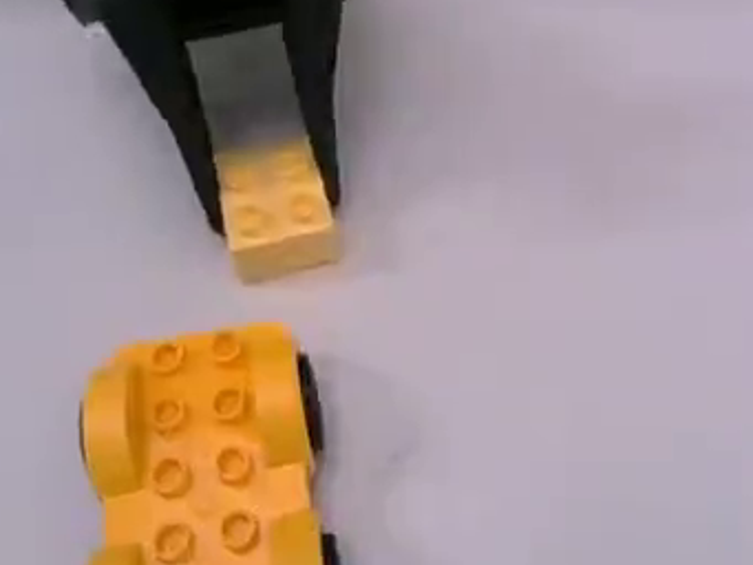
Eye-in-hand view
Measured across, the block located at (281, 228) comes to 3.2 cm.
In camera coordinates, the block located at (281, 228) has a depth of 25.8 cm.
